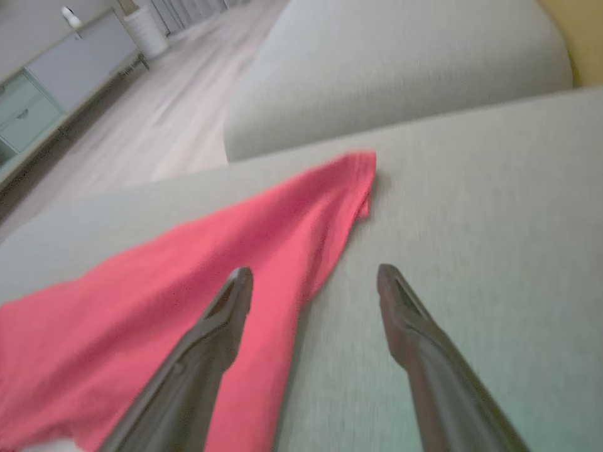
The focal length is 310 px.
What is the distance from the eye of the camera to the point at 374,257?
206 millimetres

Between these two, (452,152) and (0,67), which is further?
(0,67)

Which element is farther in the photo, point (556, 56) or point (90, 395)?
point (556, 56)

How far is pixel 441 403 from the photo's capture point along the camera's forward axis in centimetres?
6.2

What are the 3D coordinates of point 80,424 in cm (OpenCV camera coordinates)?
(-14.4, 12.9, 18.9)

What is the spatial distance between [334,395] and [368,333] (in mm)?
39

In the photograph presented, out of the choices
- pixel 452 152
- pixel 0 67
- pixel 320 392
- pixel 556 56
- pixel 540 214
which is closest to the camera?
pixel 320 392

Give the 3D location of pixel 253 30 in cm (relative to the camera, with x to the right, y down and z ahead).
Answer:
(-36.0, -146.5, 242.3)

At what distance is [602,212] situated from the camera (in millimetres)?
174

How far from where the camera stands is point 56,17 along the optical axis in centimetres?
245.3

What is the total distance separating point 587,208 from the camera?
178 millimetres

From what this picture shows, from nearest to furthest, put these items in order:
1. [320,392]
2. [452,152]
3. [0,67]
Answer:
1. [320,392]
2. [452,152]
3. [0,67]

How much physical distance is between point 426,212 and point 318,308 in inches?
4.05

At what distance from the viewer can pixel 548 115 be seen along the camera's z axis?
0.26m

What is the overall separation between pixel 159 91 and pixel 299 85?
210.1cm

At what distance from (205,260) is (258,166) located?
0.17 meters

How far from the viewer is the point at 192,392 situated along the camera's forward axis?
0.210ft

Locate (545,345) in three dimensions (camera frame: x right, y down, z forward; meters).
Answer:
(0.118, 0.058, 0.139)

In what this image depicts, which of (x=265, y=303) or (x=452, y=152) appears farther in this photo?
(x=452, y=152)

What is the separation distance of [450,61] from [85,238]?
0.53m

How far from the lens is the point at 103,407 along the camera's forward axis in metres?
0.19

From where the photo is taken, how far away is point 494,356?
143 mm

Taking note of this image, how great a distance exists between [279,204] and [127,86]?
3.19 metres
